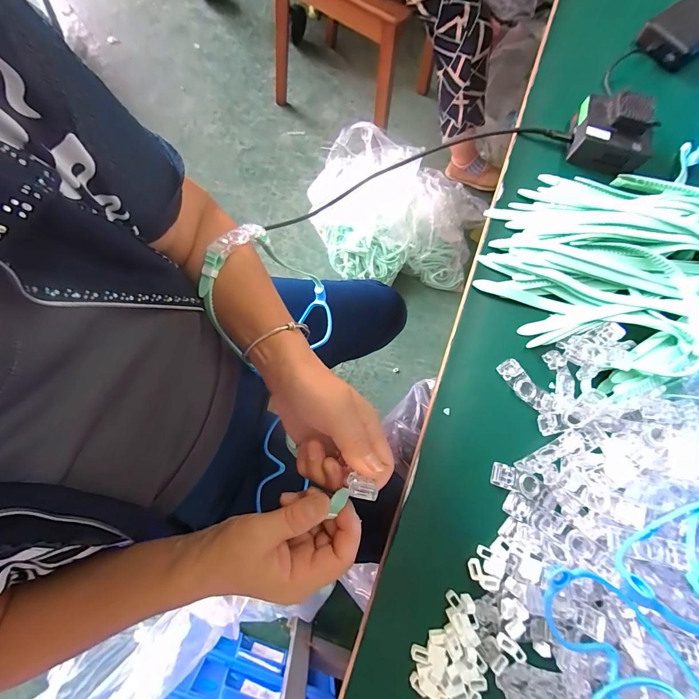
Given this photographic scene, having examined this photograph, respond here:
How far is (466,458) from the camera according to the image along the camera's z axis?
1.007 feet

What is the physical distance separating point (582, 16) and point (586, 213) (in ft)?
2.289

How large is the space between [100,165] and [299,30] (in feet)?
5.749

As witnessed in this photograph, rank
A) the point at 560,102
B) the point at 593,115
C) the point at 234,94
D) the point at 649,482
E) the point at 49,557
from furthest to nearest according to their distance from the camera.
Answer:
1. the point at 234,94
2. the point at 560,102
3. the point at 593,115
4. the point at 649,482
5. the point at 49,557

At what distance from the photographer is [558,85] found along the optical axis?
2.742 ft

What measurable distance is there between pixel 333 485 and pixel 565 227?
0.349 metres

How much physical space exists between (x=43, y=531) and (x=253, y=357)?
166mm

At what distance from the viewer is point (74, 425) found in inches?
8.25

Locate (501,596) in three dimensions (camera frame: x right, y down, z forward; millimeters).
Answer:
(121, 195, 267)

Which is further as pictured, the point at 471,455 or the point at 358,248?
the point at 358,248

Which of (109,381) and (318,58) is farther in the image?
(318,58)

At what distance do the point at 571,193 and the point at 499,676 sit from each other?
18.27 inches

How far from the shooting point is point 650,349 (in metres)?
0.332

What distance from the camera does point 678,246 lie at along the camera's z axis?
0.341 meters

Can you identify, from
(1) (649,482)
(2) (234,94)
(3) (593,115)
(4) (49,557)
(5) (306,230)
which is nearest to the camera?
(4) (49,557)

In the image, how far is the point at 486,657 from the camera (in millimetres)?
261

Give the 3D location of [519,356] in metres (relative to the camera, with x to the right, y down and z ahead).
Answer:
(0.168, 0.007, 0.332)

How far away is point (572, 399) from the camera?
0.311 meters

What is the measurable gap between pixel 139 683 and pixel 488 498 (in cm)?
70.4

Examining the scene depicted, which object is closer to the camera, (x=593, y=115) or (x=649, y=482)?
(x=649, y=482)

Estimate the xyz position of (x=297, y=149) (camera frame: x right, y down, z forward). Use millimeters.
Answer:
(-198, -764, 1288)

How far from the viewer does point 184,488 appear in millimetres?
331

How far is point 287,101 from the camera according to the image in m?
1.357
